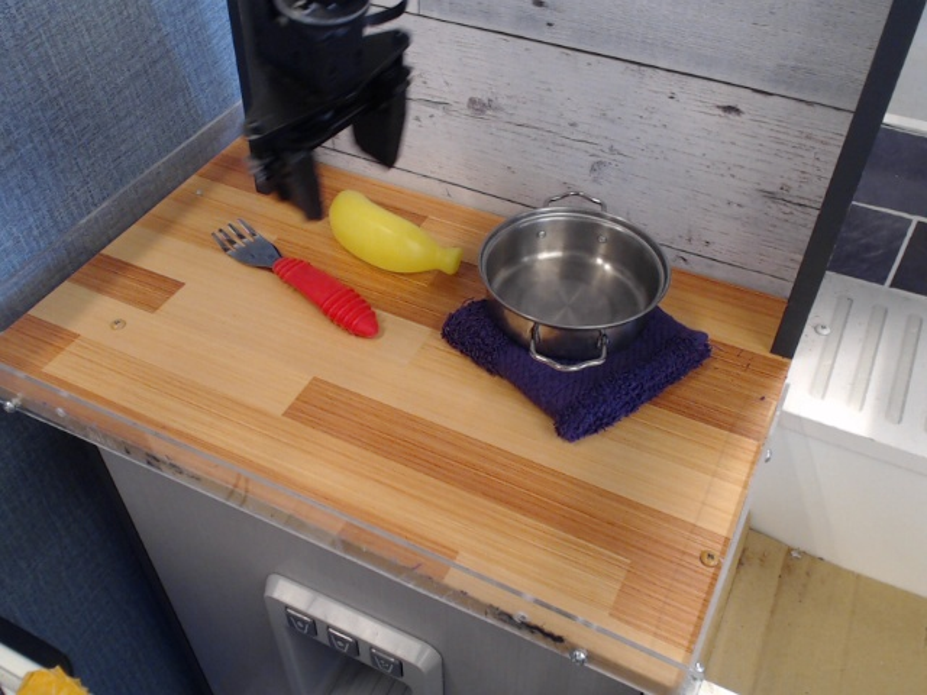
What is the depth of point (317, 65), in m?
0.377
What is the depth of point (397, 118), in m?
0.441
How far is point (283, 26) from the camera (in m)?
0.376
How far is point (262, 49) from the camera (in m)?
0.399
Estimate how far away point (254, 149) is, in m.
0.391
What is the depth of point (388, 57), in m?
0.415
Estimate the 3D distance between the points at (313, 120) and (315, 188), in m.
0.032
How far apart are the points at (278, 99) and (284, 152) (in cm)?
2.4
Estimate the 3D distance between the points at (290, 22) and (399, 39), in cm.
7.5
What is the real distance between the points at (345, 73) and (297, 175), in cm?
5.1
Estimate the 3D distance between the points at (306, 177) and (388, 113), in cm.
5.7
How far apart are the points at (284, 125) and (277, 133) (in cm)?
0.5
